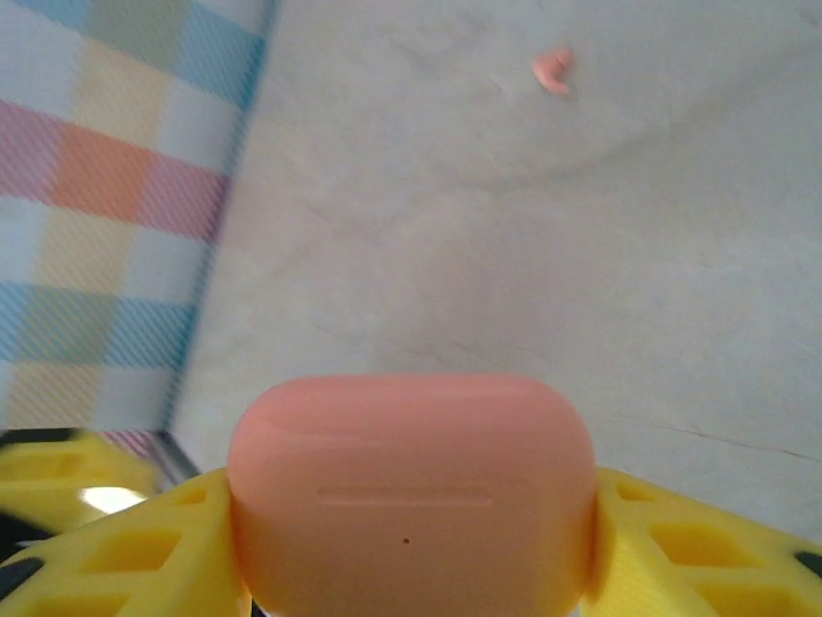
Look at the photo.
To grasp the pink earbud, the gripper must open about 2.2 cm.
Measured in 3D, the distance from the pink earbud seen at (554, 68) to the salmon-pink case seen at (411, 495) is 30.3 cm.
